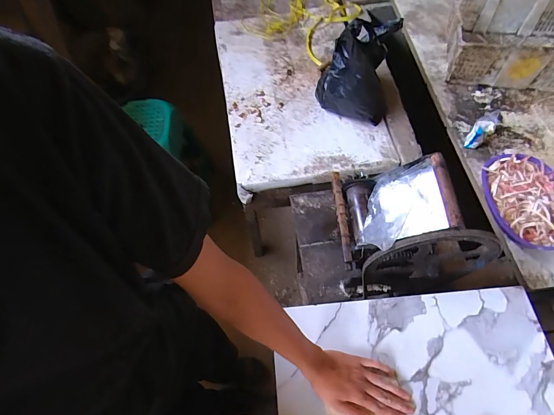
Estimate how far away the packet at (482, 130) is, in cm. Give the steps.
Edges: (463, 147), (500, 113)
True size ≈ 16.2 cm
Size in the image = √((500 − 463)² + (147 − 113)²) = 50 px
Focal length ≈ 330 px
Distance = focal length × true size ÷ size in the image = 330 × 16.2 ÷ 50 = 106.9 cm
